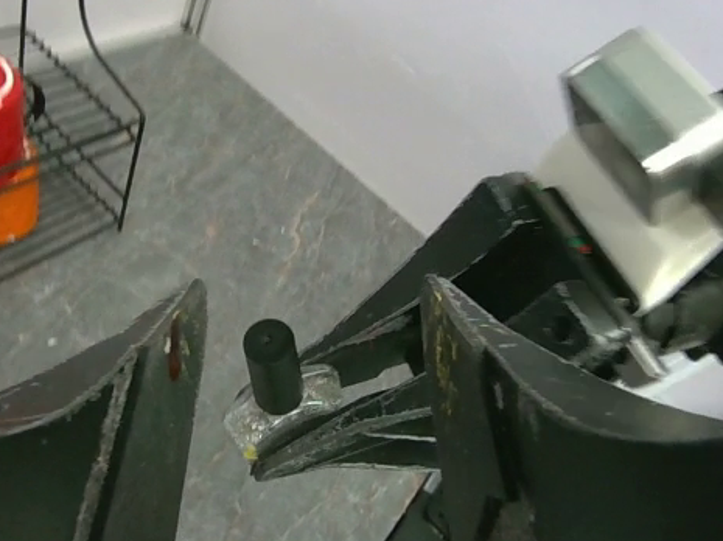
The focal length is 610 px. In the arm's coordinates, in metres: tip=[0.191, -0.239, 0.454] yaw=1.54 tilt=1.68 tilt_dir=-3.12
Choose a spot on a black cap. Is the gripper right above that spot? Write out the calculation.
Black cap: at (269, 339)
Spot straight below the gripper: (277, 357)
Error right in the picture ~ -0.003 m
Error up in the picture ~ 0.004 m
Picture right, in the arm's axes = (cos(yaw), sin(yaw)) = (cos(1.54), sin(1.54)) = (0.031, 1.000)
Picture up, in the arm's axes = (-sin(yaw), cos(yaw)) = (-1.000, 0.031)
Move = error right * picture right + error up * picture up = -0.003 * (0.031, 1.000) + 0.004 * (-1.000, 0.031) = (-0.004, -0.003) m
Target = tip + move = (0.191, -0.239) + (-0.004, -0.003) = (0.187, -0.242) m
Distance to move = sqrt((-0.004)**2 + (-0.003)**2) = 0.005 m
Lined up (within 0.02 m)? 0.005 < 0.02, so yes
